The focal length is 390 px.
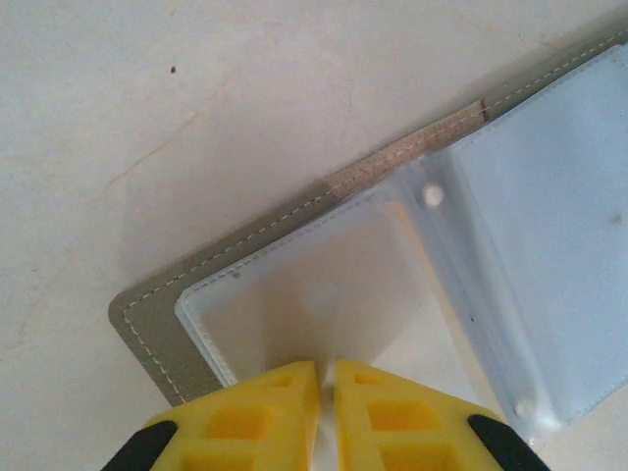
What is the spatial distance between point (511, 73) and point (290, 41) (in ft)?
0.194

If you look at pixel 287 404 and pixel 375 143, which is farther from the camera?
pixel 375 143

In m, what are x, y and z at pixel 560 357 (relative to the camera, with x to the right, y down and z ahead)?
(0.073, 0.036, 0.113)

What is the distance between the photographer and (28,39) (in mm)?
77

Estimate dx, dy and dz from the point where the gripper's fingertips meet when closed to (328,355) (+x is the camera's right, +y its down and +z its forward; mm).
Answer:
(2, -4, 6)

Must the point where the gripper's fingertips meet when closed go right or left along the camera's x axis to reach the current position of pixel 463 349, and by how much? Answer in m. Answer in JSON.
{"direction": "right", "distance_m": 0.040}

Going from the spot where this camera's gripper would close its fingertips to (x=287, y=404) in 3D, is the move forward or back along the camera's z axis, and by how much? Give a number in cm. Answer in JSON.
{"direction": "back", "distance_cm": 2.6}

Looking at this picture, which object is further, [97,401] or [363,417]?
[97,401]

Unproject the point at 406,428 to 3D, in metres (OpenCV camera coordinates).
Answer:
(0.017, 0.036, 0.071)

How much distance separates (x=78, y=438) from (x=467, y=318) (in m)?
0.104

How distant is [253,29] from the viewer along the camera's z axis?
0.085 meters

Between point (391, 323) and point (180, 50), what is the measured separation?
0.082m

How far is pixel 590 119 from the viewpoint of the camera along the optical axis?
0.104 metres

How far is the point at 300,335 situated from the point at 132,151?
5.8 cm

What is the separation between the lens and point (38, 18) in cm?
7.6

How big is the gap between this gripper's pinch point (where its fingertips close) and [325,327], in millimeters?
12

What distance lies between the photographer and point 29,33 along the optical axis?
0.077 metres

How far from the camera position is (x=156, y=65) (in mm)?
83

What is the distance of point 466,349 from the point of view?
0.354ft

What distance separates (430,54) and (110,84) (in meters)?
0.075

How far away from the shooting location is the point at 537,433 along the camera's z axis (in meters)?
0.118

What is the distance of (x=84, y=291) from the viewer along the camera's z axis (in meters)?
0.088

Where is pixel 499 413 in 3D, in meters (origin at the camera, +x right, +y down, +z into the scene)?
(0.056, 0.054, 0.115)

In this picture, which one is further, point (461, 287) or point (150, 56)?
point (461, 287)

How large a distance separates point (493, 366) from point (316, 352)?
53 millimetres
